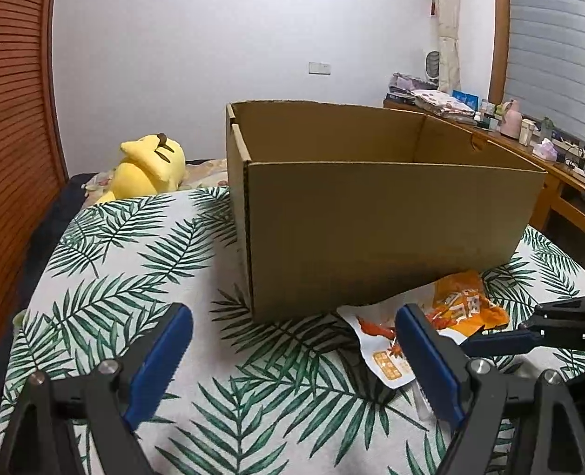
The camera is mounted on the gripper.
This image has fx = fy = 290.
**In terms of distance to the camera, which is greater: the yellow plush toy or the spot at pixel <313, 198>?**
the yellow plush toy

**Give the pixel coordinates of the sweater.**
I don't see any sweater in this image.

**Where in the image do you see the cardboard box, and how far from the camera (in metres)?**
<386, 209>, 0.169 metres

